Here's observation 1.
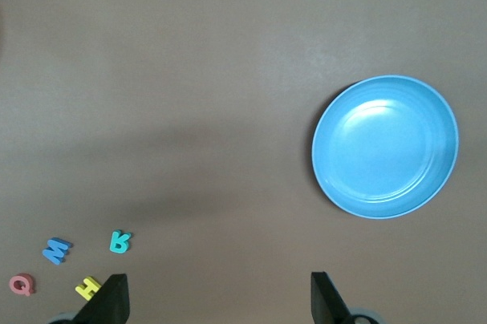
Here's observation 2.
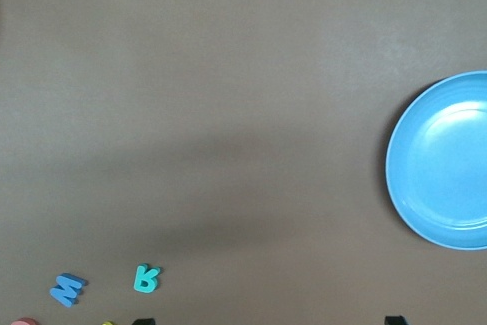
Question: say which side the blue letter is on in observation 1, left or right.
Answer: Left

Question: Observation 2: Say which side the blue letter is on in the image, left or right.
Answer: Left

